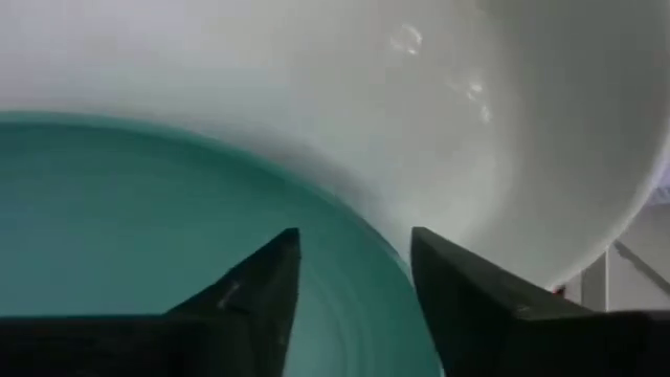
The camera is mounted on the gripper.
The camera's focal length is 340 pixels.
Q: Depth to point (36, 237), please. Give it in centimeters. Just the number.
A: 11
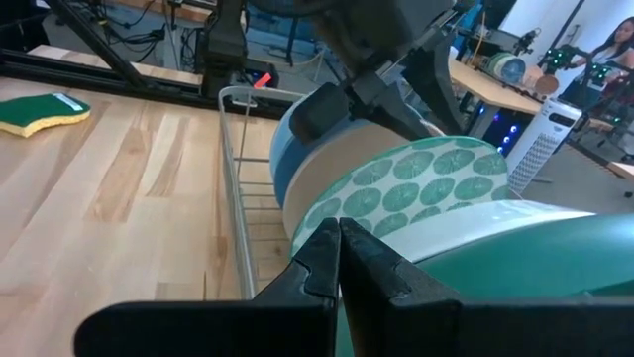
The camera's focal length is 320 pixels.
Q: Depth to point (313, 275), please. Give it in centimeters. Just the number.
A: 7
